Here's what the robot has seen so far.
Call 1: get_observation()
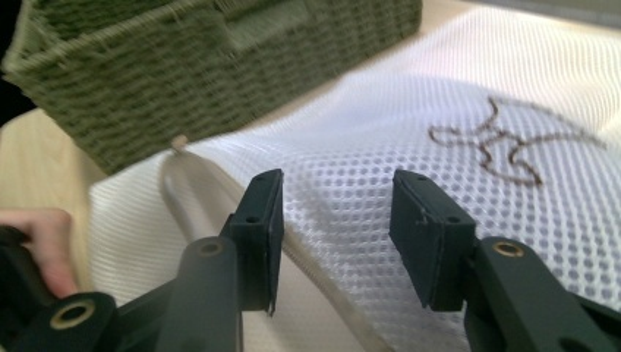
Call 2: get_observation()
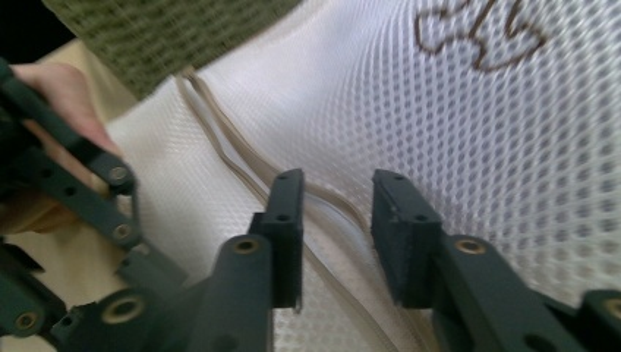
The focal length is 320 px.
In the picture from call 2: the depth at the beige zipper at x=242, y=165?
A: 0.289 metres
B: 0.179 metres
B

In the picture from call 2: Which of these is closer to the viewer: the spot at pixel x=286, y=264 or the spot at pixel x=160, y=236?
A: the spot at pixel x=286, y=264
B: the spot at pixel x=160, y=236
A

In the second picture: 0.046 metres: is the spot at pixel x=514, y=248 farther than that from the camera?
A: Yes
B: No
A

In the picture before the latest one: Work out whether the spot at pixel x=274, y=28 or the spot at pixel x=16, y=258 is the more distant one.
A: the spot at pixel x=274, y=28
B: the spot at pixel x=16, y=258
A

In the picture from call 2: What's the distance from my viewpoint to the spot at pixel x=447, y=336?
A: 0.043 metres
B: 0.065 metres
B

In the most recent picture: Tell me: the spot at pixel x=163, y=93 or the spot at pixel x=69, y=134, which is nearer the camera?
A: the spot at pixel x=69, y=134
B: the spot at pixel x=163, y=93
A

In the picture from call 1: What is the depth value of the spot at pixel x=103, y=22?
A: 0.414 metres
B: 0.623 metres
A

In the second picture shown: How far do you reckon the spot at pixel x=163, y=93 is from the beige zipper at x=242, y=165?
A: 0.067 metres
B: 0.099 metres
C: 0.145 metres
B

